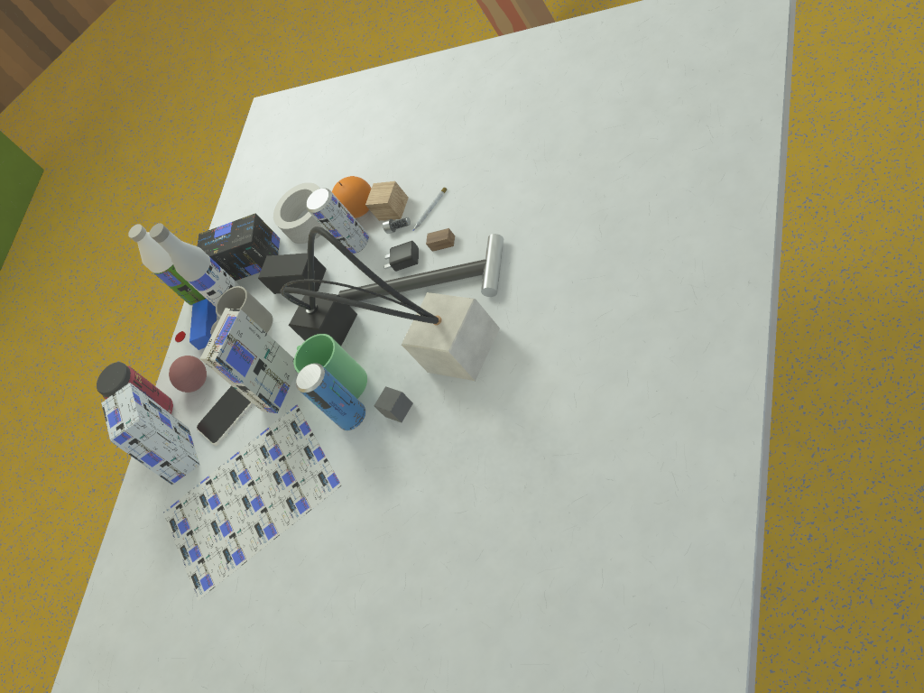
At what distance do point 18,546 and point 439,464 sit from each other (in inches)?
83.09

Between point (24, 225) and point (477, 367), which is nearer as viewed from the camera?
point (477, 367)

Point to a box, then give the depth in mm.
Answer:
(240, 245), 2336 mm

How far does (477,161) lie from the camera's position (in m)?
2.276

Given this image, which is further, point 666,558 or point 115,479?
point 115,479

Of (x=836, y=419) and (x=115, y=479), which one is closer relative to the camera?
(x=836, y=419)

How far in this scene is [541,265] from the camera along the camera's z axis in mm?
2068

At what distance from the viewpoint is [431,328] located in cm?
198.1

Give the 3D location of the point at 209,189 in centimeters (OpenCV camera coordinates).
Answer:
(-81.4, -50.5, 411.0)

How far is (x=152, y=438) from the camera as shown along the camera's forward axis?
2116mm

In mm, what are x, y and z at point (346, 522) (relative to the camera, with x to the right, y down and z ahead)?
(-178, 273, 1973)

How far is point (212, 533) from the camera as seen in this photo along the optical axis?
6.876 ft

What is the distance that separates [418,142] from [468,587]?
3.063 ft

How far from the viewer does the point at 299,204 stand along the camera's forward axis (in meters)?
2.423

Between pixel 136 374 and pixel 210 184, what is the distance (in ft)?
6.526

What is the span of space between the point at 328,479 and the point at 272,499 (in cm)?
10.7

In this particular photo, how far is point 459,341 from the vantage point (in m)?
1.955

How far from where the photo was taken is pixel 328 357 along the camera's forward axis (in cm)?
212.4
